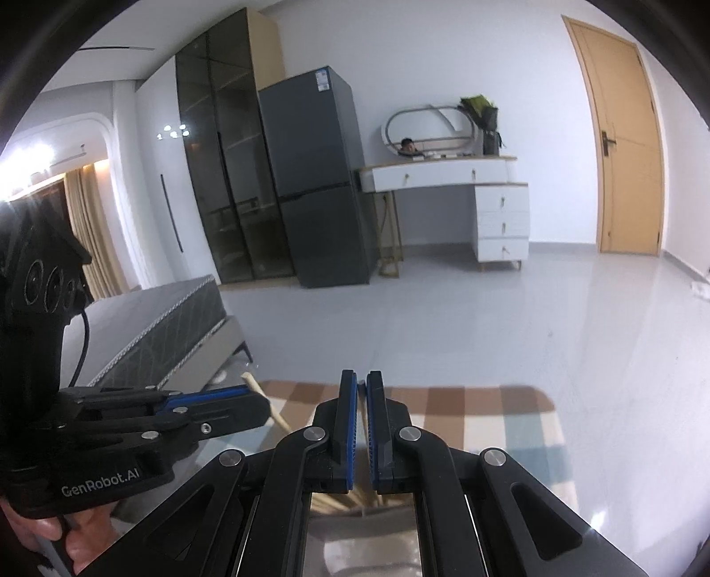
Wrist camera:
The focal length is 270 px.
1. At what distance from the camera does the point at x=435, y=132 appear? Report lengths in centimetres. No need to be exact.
158 centimetres
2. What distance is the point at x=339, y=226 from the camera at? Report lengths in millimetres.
1609 millimetres
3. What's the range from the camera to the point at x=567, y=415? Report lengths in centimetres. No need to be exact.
65 centimetres
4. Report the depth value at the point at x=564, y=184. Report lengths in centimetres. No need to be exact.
153 centimetres
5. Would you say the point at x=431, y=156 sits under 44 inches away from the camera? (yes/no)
no
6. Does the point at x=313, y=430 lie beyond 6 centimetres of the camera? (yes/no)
yes
